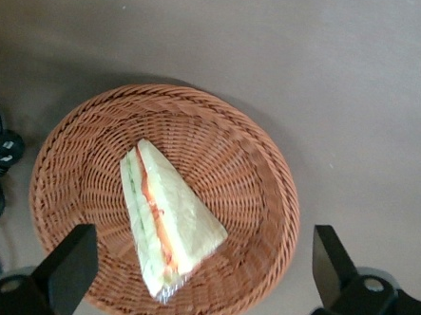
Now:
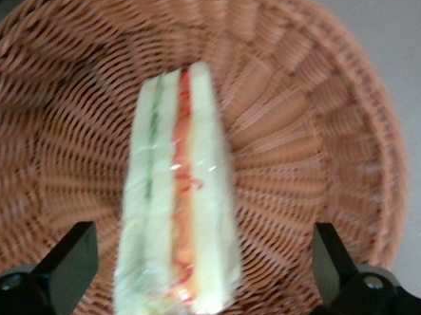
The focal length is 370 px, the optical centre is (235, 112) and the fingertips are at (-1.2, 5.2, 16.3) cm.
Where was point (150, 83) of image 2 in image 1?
[123, 162]
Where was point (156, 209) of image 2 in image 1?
[147, 232]
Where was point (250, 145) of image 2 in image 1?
[195, 167]
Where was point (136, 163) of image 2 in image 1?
[131, 211]
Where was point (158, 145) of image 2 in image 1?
[138, 198]
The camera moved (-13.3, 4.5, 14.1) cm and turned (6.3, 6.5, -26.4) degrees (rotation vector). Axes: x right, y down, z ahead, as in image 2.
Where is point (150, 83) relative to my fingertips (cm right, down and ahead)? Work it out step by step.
Match in image 1: (123, 162)
Lens distortion: small
With the camera's turn undone = (123, 162) rotated by (-6.3, -6.5, 26.4) degrees = (54, 137)
Parallax in x = 54 - 150 = -96 px
Pixels from centre = 54 - 235 = -181 px
Depth = (focal length · move right - pixels from centre · move ahead) / parallax = (370 · (-13.3) - (-181) · 14.1) / (-96) = (-4921 - (-2552.1)) / (-96) = -2368.9 / (-96) = 24.7 cm
Right of the camera = (x - centre x) · depth / focal length = (150 - 235) · 24.7 / 370 = -5.7 cm
Down from the camera = (y - centre y) · depth / focal length = (83 - 112) · 24.7 / 370 = -1.9 cm
Offset = (right, down, depth) - fingertips = (-5.7, -1.9, 24.7) - (-1.2, 5.2, 16.3) = (-4.5, -7.1, 8.4) cm
Would the fingertips close on that exact spot? no
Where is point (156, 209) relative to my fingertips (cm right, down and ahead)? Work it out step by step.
Match in image 1: (147, 232)
Lens distortion: small
With the camera's turn undone = (147, 232) rotated by (-6.3, -6.5, 26.4) degrees = (40, 217)
Parallax in x = 40 - 156 = -116 px
Pixels from centre = 40 - 235 = -195 px
Depth = (focal length · move right - pixels from centre · move ahead) / parallax = (370 · (-13.3) - (-195) · 14.1) / (-116) = (-4921 - (-2749.5)) / (-116) = -2171.5 / (-116) = 18.7 cm
Right of the camera = (x - centre x) · depth / focal length = (156 - 235) · 18.7 / 370 = -4.0 cm
Down from the camera = (y - centre y) · depth / focal length = (209 - 112) · 18.7 / 370 = 4.9 cm
Offset = (right, down, depth) - fingertips = (-4.0, 4.9, 18.7) - (-1.2, 5.2, 16.3) = (-2.8, -0.3, 2.4) cm
Would the fingertips close on that exact spot? no
